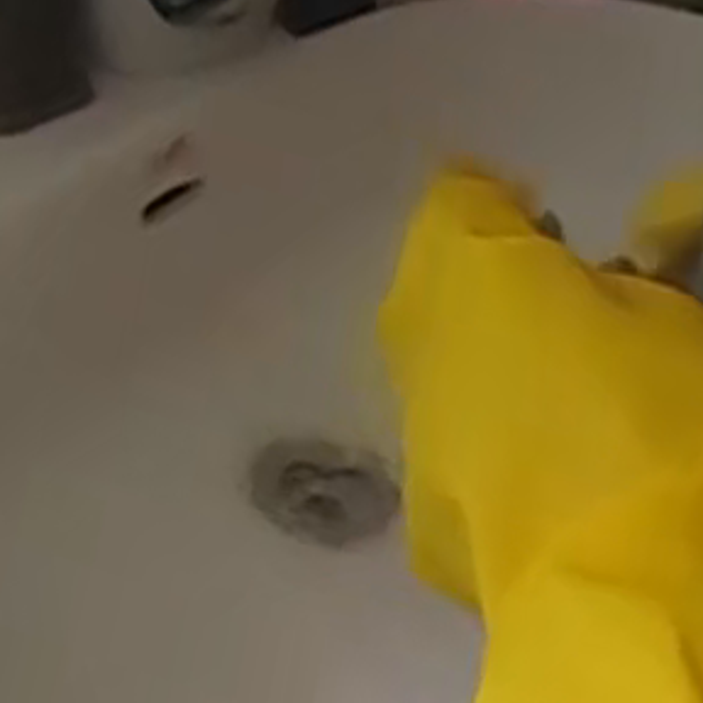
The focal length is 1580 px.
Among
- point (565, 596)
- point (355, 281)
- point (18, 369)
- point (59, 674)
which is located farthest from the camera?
point (355, 281)

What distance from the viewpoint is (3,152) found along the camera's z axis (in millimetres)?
610

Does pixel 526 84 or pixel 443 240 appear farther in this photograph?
pixel 526 84

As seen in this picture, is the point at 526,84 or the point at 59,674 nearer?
the point at 59,674

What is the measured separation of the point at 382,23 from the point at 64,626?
291 millimetres

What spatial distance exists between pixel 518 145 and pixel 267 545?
0.734 ft

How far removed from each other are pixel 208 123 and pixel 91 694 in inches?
9.24

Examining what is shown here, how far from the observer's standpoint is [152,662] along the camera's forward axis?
0.549 m

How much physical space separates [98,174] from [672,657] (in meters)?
0.412

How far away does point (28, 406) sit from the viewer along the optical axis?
1.964 ft

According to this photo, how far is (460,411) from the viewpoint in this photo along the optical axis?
1.025 feet

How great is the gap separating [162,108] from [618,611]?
40.7 centimetres

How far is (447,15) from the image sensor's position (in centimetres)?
69.1

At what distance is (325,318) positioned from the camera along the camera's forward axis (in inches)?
26.09

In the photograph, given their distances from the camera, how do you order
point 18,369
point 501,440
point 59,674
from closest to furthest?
point 501,440, point 59,674, point 18,369

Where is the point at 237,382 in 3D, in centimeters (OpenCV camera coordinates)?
(-4.6, 1.2, 64.2)

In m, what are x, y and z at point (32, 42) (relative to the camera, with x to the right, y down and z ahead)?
(-0.125, -0.121, 0.613)

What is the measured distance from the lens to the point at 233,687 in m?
0.549

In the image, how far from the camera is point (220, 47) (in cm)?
64.4

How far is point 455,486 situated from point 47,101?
369mm

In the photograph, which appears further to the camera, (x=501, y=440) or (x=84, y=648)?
(x=84, y=648)

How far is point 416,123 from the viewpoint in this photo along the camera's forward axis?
0.685m

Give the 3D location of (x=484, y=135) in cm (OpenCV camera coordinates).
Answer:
(5.8, -9.5, 69.8)
